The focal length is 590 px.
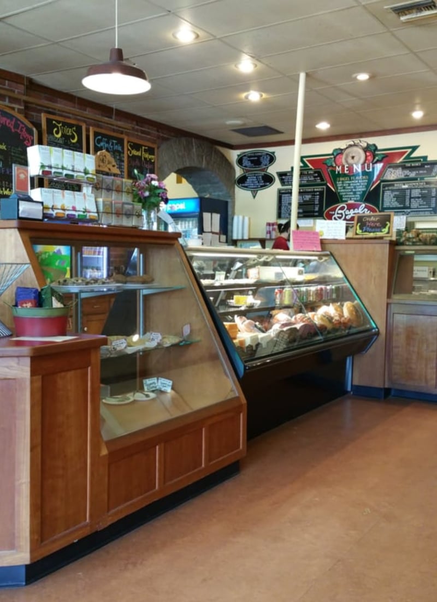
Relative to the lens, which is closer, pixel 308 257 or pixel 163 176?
pixel 308 257

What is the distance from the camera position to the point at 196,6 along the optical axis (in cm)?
432

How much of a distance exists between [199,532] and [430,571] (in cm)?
108

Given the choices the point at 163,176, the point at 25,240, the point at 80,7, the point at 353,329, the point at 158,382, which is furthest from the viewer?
the point at 163,176

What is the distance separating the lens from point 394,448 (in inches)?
170

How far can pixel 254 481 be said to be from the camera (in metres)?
3.63

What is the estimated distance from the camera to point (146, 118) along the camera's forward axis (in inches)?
300

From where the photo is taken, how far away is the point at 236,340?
395cm

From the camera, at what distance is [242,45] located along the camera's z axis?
509 cm

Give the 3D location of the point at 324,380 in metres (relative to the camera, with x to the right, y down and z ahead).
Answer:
(0.98, 0.74, 5.49)

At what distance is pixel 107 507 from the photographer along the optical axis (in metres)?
2.74

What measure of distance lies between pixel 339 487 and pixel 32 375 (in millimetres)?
2071

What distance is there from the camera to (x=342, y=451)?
4.21 metres

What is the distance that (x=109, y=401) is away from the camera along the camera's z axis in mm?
3268

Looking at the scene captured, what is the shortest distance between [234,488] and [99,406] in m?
1.21

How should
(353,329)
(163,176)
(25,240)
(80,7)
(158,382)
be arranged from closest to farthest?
(25,240) → (158,382) → (80,7) → (353,329) → (163,176)

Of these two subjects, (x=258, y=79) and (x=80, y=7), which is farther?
(x=258, y=79)

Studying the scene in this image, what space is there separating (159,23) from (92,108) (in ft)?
8.07

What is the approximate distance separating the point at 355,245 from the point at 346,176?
116 inches

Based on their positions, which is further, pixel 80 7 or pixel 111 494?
pixel 80 7

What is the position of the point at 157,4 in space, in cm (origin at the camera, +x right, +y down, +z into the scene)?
(-44, -215, 429)

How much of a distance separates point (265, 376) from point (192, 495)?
3.41 ft

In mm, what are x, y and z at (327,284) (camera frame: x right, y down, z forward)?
(1054, -158, 5723)
